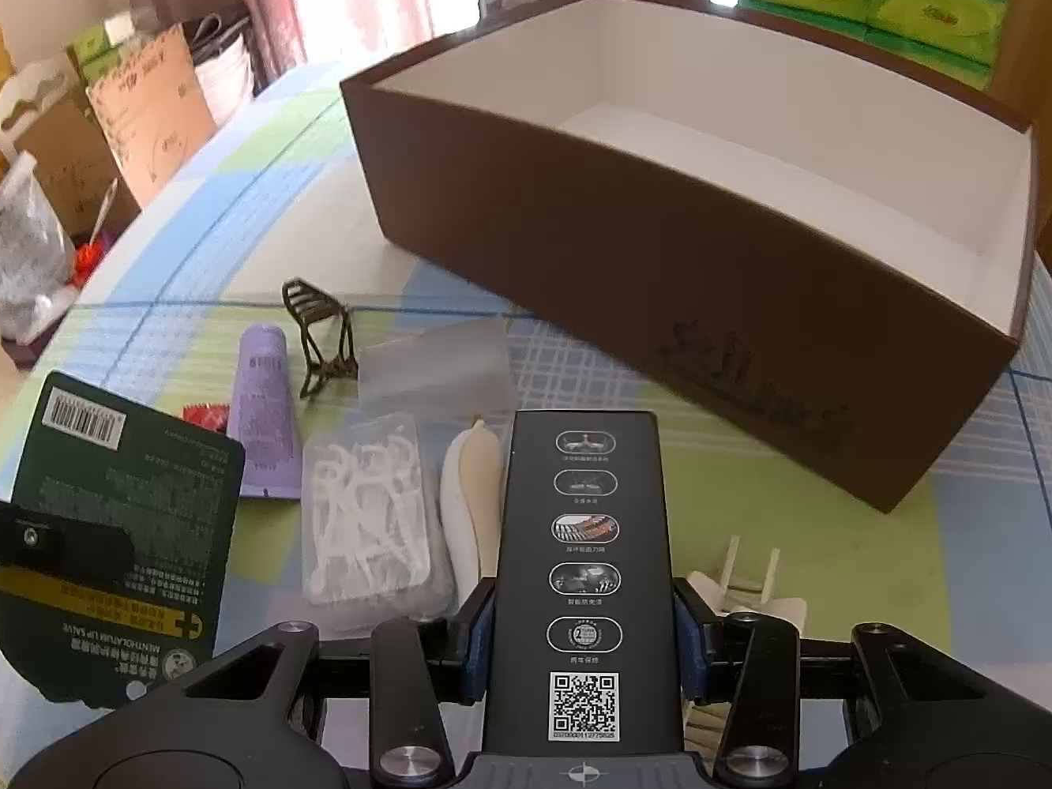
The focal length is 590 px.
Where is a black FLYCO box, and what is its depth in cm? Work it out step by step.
Pixel: (584, 535)
Opposite edges: (497, 583), (670, 583)
Size in pixels = 670 - 497 = 173 px
Real size ~ 3.3 cm
Distance = focal length * real size / size in pixels = 590 * 3.3 / 173 = 11.3 cm
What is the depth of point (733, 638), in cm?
9.3
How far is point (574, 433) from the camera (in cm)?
13.6
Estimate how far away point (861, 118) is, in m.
0.320
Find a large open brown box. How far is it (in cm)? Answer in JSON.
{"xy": [663, 258], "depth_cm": 21.9}
